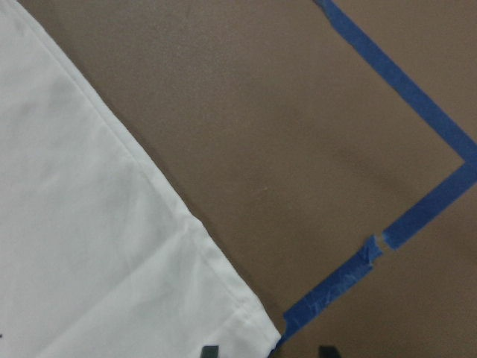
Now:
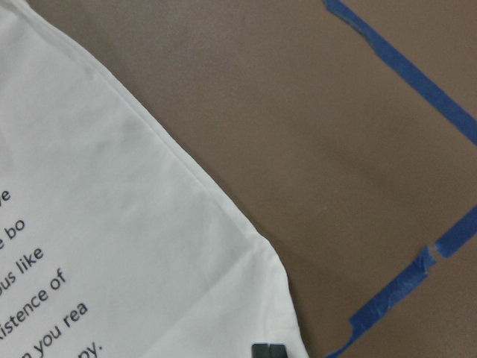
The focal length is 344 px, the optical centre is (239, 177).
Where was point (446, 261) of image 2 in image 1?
[393, 252]
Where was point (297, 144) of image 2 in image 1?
[241, 117]
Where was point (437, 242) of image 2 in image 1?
[384, 232]
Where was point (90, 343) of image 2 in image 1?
out of view
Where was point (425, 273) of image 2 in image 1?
[370, 265]
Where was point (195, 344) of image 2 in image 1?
[108, 336]
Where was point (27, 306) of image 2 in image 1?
out of view
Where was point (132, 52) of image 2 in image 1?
[71, 9]
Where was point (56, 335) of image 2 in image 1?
out of view
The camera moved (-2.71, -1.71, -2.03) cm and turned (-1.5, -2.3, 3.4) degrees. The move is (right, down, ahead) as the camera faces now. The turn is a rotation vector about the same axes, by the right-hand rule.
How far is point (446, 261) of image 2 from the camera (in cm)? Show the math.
In image 1: (393, 252)
Lens distortion: small
Corrected for the turn = (393, 252) rotated by (1.5, 2.3, -3.4) degrees = (413, 234)
Parallax in x = 413 − 446 = -33 px
Pixels from centre = 413 − 239 = 174 px
Depth = (focal length × move right − pixels from centre × move ahead) / parallax = (344 × (-2.71) − 174 × (-2.03)) / (-33) = (-932.24 − (-353.22)) / (-33) = -579.02 / (-33) = 17.5 cm
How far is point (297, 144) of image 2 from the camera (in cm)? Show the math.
In image 1: (241, 117)
Lens distortion: small
Corrected for the turn = (241, 117) rotated by (1.5, 2.3, -3.4) degrees = (251, 107)
Parallax in x = 251 − 297 = -46 px
Pixels from centre = 251 − 239 = 12 px
Depth = (focal length × move right − pixels from centre × move ahead) / parallax = (344 × (-2.71) − 12 × (-2.03)) / (-46) = (-932.24 − (-24.36)) / (-46) = -907.88 / (-46) = 19.7 cm
